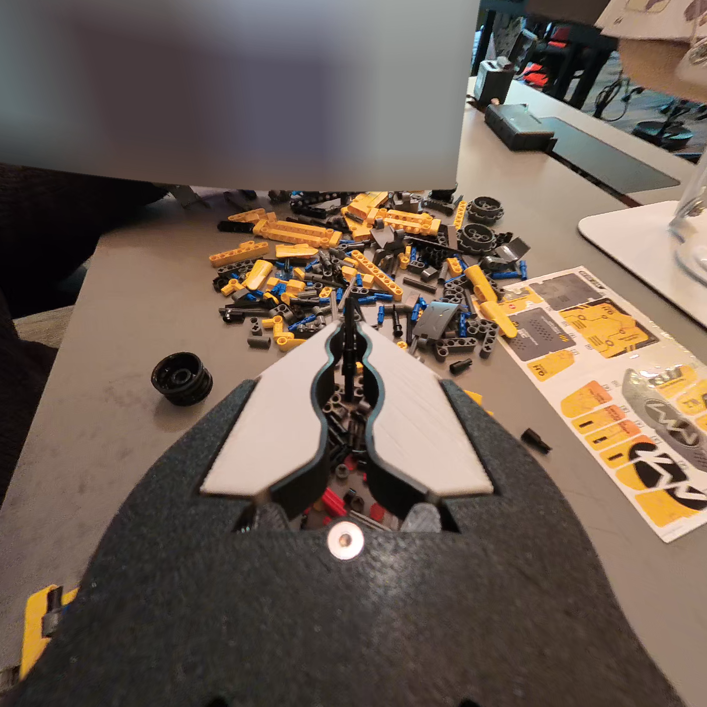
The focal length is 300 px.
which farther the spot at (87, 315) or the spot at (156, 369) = the spot at (87, 315)
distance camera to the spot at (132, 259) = 285 millimeters
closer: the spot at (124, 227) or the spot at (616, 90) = the spot at (124, 227)
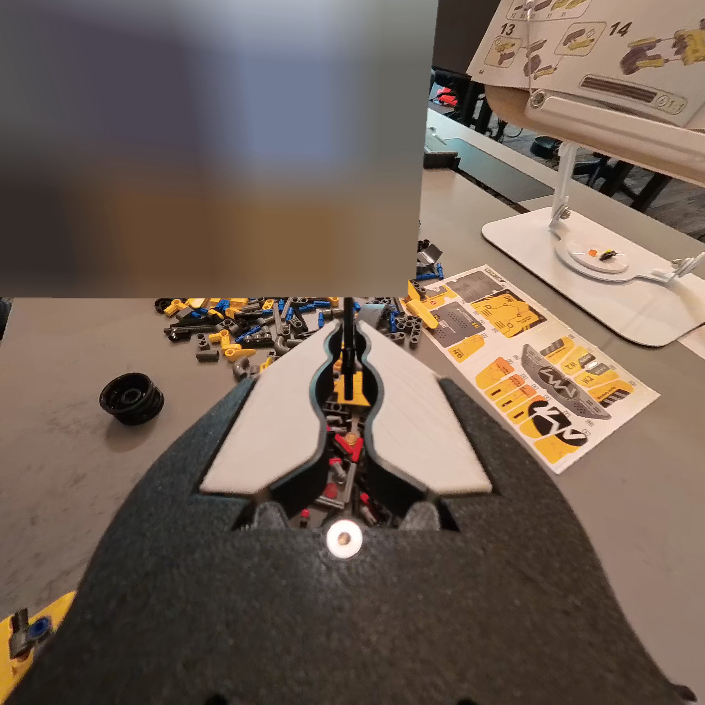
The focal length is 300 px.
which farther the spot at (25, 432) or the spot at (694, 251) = the spot at (694, 251)
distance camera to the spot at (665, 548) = 171 millimeters
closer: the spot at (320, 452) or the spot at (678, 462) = the spot at (320, 452)
